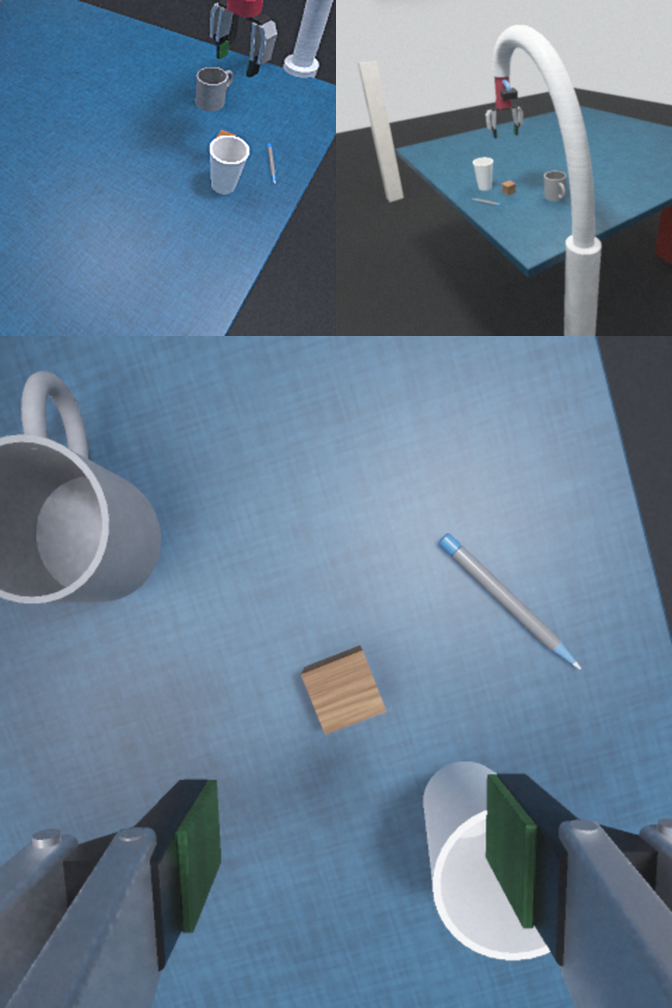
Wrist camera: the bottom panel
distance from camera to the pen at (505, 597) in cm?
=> Roughly 33.5 cm from the viewpoint.
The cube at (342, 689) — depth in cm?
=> Approximately 31.5 cm.
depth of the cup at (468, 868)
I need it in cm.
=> The camera is 32.3 cm from the cup at (468, 868).
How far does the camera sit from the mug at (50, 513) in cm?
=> Somewhere near 33.4 cm.
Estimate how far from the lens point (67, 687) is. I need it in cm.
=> Roughly 35.0 cm.
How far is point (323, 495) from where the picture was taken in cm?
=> 33.6 cm or so.
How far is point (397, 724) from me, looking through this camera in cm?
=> 35.3 cm.
